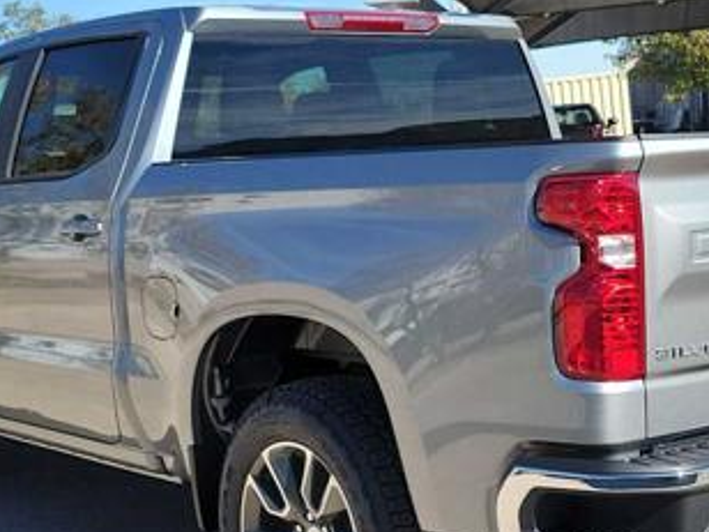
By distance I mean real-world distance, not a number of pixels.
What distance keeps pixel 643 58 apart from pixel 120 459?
28440 mm

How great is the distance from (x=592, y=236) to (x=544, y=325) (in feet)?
0.75

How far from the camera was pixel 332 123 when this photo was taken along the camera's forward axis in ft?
14.9

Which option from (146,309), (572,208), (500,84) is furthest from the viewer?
(500,84)

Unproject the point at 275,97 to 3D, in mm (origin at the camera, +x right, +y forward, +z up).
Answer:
(-262, 4481, 557)

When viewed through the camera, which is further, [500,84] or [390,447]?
[500,84]

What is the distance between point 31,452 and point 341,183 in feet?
14.3

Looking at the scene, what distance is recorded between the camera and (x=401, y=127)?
185 inches

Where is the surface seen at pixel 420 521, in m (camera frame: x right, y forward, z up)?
(0.16, 3.34, -0.63)

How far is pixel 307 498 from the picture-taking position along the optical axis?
370 cm

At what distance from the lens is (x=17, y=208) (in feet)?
15.9

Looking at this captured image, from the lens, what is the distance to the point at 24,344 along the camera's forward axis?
4858 mm

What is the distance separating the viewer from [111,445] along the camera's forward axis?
453 centimetres

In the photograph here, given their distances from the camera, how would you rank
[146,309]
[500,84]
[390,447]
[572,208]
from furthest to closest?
[500,84] > [146,309] > [390,447] > [572,208]

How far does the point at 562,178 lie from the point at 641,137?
7.6 inches

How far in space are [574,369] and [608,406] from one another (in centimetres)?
11

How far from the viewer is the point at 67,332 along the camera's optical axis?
4.60 meters

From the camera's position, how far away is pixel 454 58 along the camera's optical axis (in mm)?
4984

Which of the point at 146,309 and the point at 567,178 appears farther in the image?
the point at 146,309

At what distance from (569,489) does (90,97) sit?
8.23ft

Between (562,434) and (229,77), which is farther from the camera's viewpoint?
(229,77)

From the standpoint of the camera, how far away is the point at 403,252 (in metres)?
3.32

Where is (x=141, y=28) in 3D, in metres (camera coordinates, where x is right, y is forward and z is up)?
(-0.71, 4.56, 0.80)
